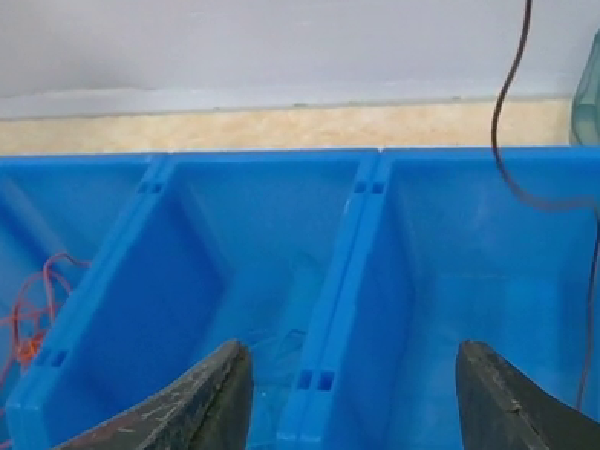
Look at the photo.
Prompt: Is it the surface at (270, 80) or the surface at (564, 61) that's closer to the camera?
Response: The surface at (564, 61)

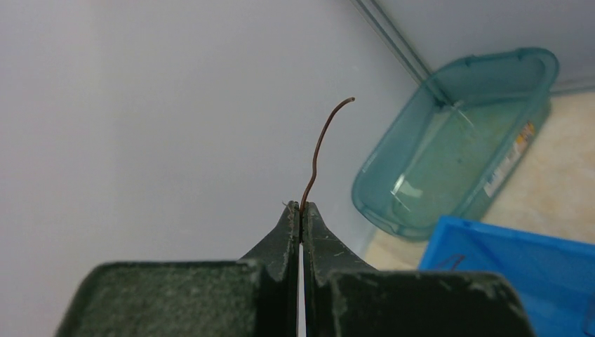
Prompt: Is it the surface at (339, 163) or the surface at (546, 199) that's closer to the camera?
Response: The surface at (546, 199)

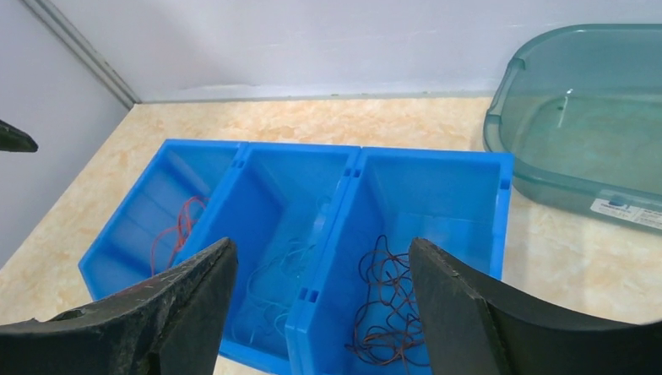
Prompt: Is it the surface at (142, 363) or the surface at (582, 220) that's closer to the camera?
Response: The surface at (142, 363)

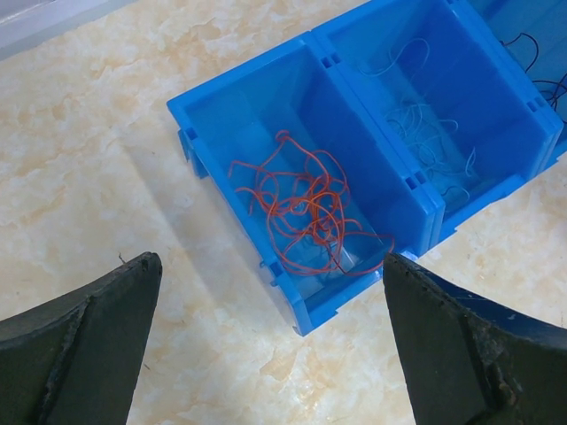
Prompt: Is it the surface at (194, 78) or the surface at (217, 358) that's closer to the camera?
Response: The surface at (217, 358)

